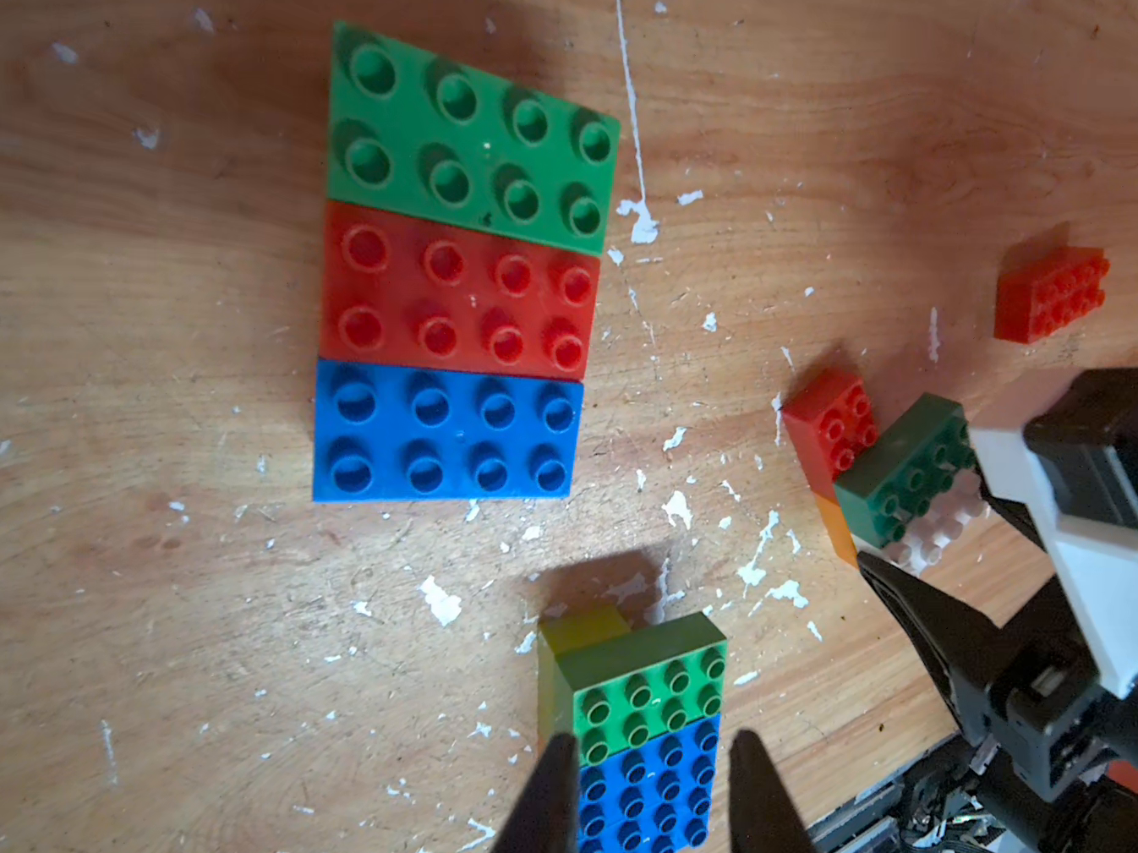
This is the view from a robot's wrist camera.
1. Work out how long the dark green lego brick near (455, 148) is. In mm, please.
63mm.
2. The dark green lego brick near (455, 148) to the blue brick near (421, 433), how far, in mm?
62mm.
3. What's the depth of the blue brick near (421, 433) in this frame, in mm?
140mm.
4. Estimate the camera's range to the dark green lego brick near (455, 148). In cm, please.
12.7cm.
